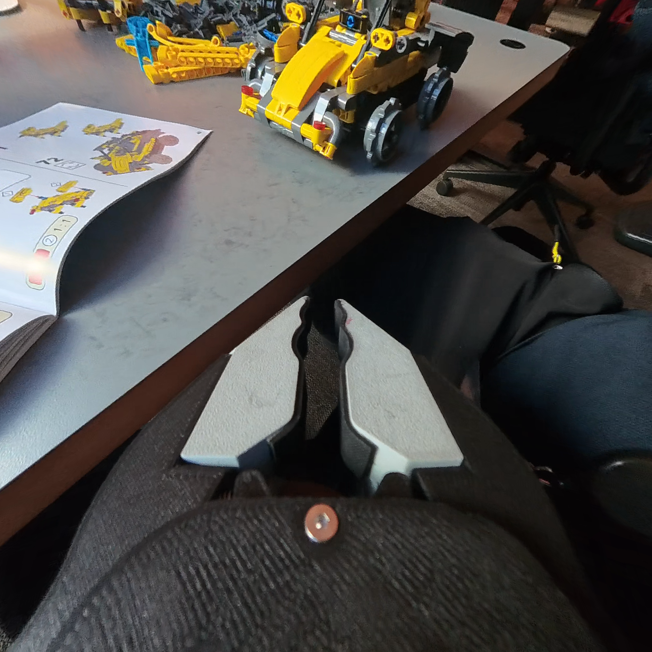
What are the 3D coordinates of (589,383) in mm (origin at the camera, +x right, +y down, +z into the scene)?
(137, 30, 147)

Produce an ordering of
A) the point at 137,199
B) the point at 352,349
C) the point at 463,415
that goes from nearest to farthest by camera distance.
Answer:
the point at 463,415
the point at 352,349
the point at 137,199

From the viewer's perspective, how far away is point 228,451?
65mm

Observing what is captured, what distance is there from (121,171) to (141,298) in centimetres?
9.3

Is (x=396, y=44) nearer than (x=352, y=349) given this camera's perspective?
No

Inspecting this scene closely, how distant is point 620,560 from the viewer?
106 mm

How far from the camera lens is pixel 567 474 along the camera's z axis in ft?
0.423

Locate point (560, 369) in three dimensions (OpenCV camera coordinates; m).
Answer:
(0.137, 0.025, 0.164)

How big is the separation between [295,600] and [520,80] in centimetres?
48.1

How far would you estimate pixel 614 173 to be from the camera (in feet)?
2.676

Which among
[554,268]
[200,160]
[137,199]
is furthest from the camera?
[554,268]

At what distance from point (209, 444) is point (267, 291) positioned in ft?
0.321

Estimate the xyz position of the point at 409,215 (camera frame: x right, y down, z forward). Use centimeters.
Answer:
(8.5, -11.2, 28.6)

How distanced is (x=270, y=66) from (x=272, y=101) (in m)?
0.028

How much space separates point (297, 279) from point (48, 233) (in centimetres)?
12.0

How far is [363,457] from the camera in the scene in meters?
0.071

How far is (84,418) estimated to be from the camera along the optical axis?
0.109 m

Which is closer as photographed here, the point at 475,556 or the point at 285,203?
the point at 475,556

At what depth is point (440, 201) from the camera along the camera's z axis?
130.7 centimetres

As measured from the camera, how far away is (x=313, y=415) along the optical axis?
2.340ft

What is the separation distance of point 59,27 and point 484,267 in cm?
50.7

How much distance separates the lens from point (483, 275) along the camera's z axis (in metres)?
0.248

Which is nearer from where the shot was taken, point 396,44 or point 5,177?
point 5,177
